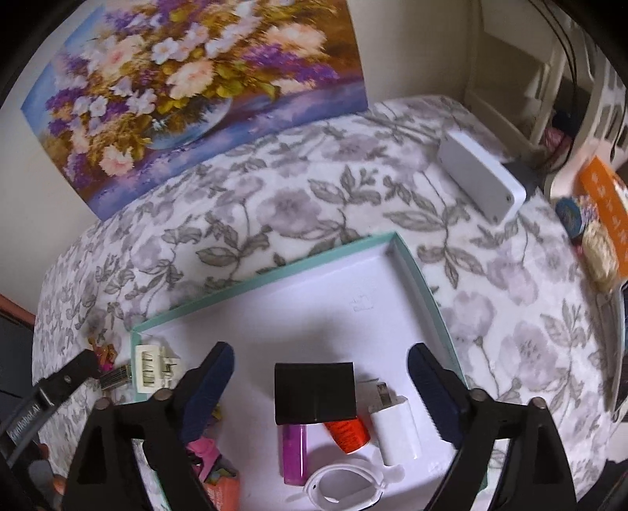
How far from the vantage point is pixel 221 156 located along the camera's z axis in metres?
0.336

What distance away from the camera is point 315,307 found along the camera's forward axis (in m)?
0.208

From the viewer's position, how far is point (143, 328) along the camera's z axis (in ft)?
0.690

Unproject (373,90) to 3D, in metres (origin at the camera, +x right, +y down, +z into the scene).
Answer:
(0.099, -0.332, 0.330)

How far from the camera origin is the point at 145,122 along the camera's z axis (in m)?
0.250

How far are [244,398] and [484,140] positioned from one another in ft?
1.484

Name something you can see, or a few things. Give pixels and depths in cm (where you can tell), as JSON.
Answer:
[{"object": "flower painting", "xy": [188, 90], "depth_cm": 23.7}, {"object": "tray", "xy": [274, 275], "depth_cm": 20.1}, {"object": "white rectangular box", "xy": [482, 181], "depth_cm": 19.4}, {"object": "orange book", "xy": [605, 208]}, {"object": "black box", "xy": [314, 391]}]

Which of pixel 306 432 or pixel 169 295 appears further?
pixel 169 295

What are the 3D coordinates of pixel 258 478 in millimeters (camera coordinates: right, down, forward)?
(-53, 178, 154)

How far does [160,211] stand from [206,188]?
0.306ft

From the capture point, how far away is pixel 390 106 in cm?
31.6

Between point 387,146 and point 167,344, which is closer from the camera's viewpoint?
point 167,344

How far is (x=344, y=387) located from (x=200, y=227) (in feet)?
0.839

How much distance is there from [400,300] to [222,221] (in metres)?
0.219

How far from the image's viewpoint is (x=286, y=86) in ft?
0.880

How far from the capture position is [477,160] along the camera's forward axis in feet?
0.619

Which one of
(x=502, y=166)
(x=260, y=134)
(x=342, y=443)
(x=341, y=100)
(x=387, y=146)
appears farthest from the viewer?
(x=260, y=134)

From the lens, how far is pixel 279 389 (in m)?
0.124
